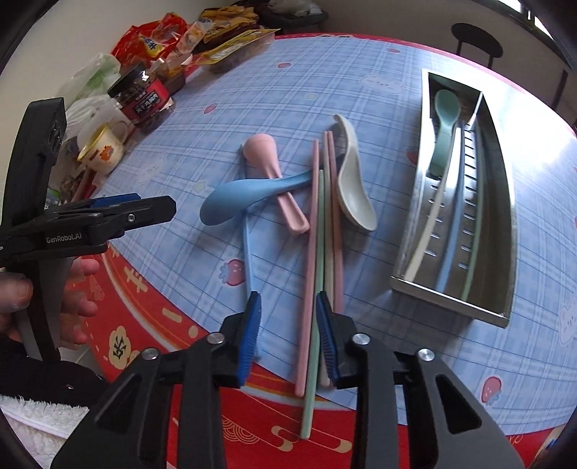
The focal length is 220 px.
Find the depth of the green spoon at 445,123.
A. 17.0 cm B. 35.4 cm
A
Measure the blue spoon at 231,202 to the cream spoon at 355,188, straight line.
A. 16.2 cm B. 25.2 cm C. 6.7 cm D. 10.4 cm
D
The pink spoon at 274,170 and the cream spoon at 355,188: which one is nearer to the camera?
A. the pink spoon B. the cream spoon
B
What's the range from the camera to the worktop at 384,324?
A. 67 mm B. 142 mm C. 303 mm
B
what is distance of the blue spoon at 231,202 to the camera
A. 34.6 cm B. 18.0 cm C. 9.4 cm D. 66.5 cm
B
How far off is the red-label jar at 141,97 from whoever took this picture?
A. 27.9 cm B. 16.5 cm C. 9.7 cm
A
